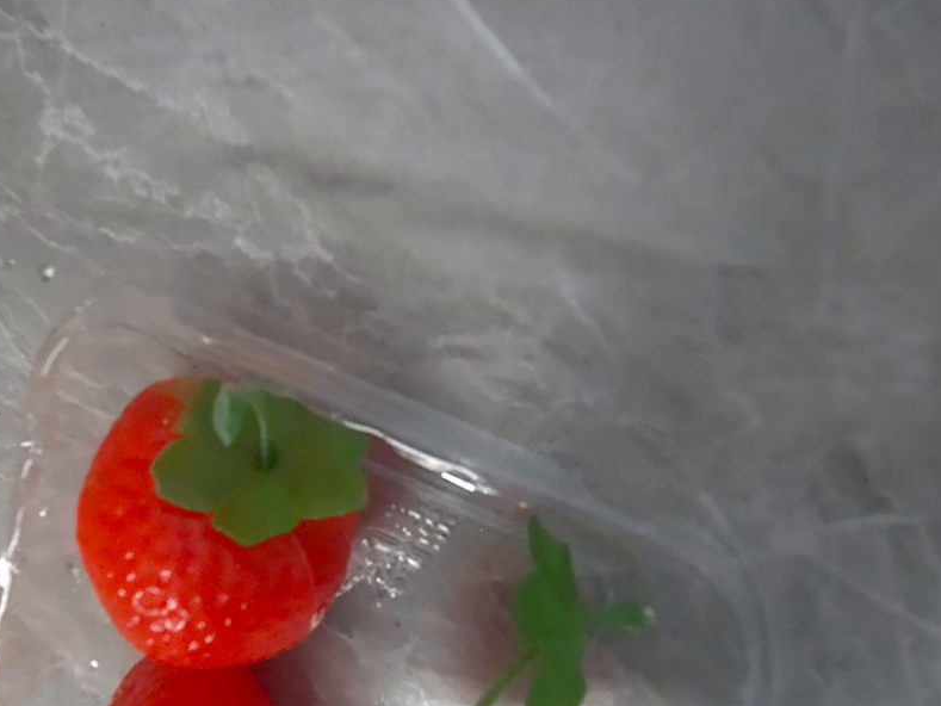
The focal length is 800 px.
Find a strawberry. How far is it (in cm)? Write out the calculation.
Position in the image: (227, 481)
Opposite edges: (83, 490), (348, 564)
Span in pixels = √((348 − 83)² + (564 − 490)²) = 275 px
Real span ≈ 3.8 cm
Depth = focal length × real span ÷ span in pixels = 800 × 3.8 ÷ 275 = 11.1 cm
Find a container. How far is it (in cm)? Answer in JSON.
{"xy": [410, 644], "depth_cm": 13.4}
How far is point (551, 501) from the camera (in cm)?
12.3
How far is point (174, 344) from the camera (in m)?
0.139
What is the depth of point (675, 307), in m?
0.113
